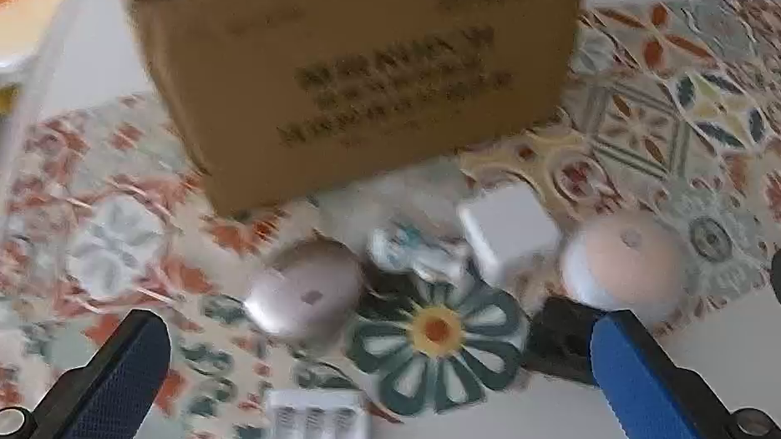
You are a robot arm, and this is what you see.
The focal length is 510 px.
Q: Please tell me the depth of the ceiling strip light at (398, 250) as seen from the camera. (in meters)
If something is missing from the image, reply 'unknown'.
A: unknown
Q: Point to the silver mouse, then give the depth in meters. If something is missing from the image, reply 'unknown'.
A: (306, 299), 0.241 m
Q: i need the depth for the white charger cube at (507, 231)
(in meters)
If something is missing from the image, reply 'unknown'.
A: About 0.257 m
